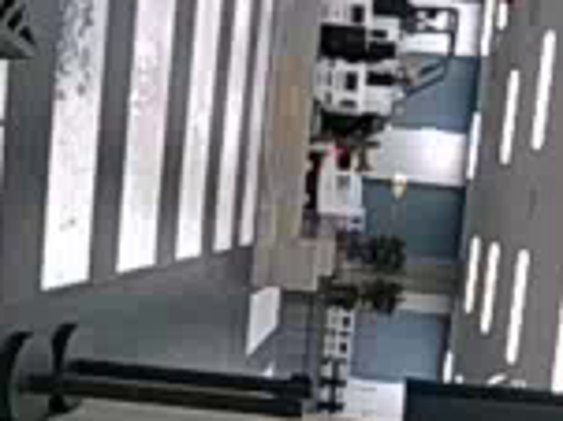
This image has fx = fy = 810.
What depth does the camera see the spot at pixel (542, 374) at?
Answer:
Around 6.927 metres
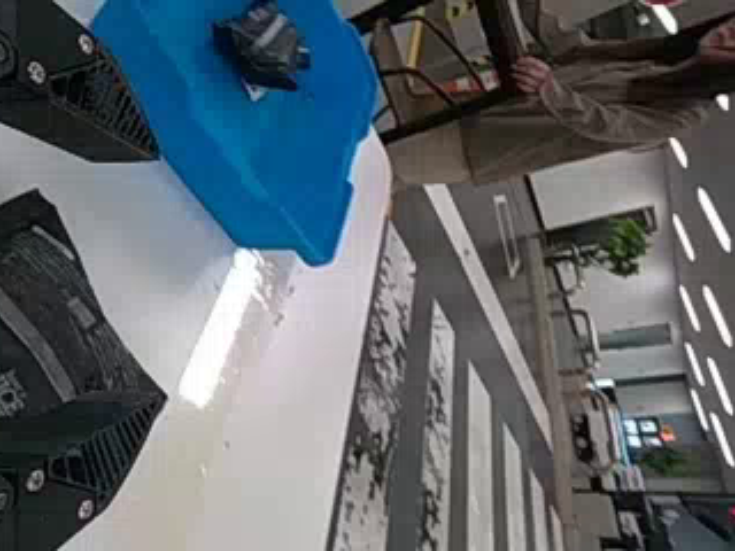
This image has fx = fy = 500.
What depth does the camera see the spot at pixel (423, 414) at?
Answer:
Around 2.741 metres
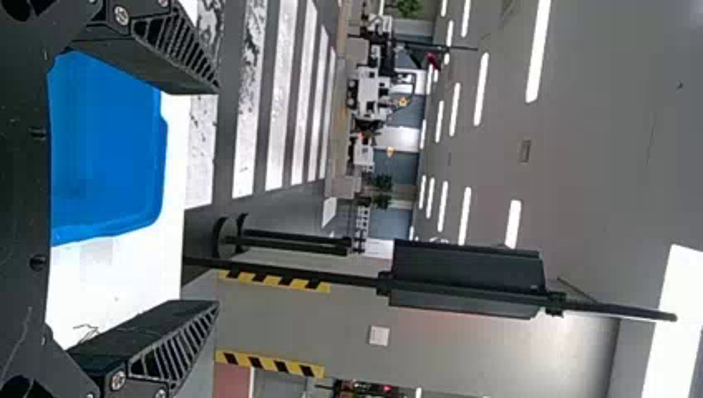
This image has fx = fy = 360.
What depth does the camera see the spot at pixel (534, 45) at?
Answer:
Around 4.130 metres
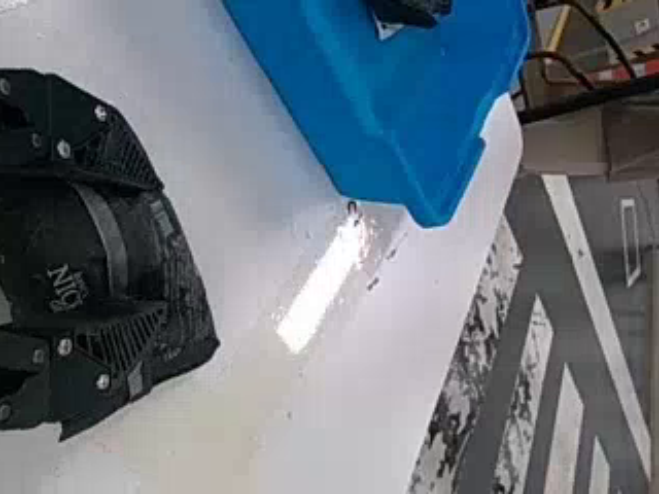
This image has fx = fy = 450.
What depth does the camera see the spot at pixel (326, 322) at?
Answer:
Around 0.282 metres
